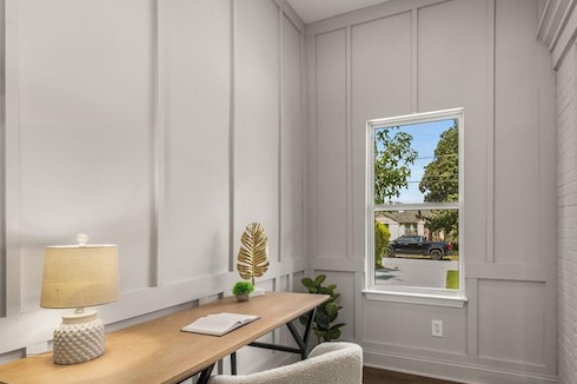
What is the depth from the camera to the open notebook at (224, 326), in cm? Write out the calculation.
Opposite edges: (180, 329), (259, 317)
Real span parallel to the image plane ≈ 34.1 cm
Apparent span = √((259 − 180)² + (329 − 317)²) = 80 px
Focal length ≈ 360 px
Depth = focal length × real span / apparent span = 360 × 34.1 / 80 = 153.4 cm
